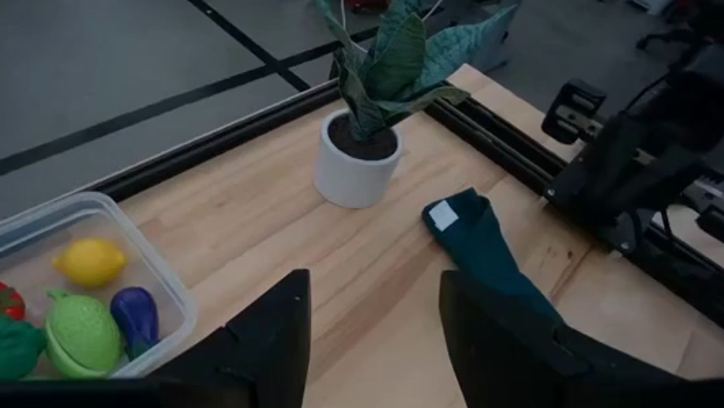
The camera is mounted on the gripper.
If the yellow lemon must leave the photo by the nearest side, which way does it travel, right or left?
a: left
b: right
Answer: a
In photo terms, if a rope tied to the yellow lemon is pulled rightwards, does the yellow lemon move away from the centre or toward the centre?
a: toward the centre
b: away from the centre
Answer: a
